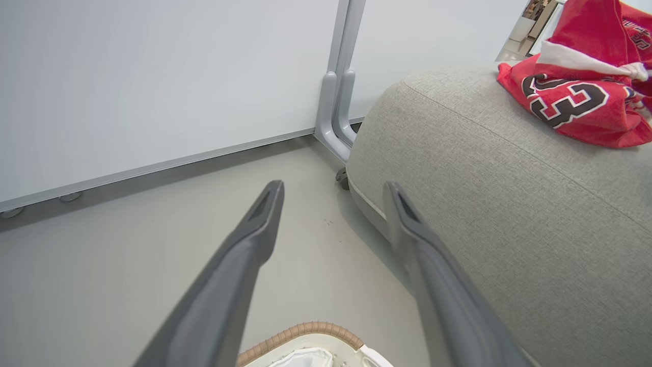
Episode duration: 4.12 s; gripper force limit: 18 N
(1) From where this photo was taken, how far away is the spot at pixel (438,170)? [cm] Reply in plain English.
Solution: Approximately 34.4 centimetres.
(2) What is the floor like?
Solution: Smooth, plain grey floor
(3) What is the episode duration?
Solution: The episode duration is 4.12 s.
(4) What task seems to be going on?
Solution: Possibly putting clothing into a basket
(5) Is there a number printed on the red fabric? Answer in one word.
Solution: Yes
